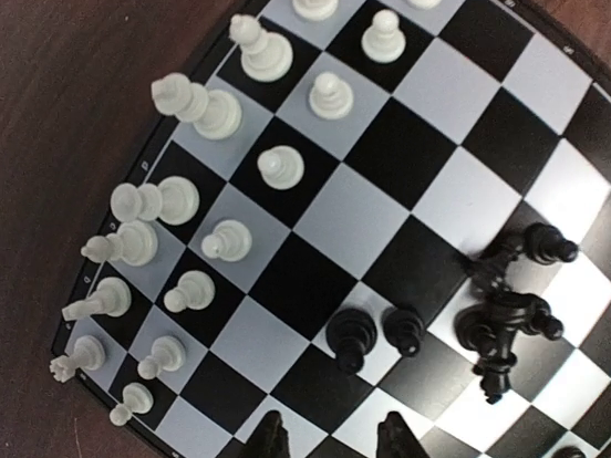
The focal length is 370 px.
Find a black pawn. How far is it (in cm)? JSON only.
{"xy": [352, 332], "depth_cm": 13.2}
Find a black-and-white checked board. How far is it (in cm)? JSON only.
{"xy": [497, 129], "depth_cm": 12.9}
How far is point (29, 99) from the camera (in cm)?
16.5
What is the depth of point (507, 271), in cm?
13.3
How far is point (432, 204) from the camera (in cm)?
13.4
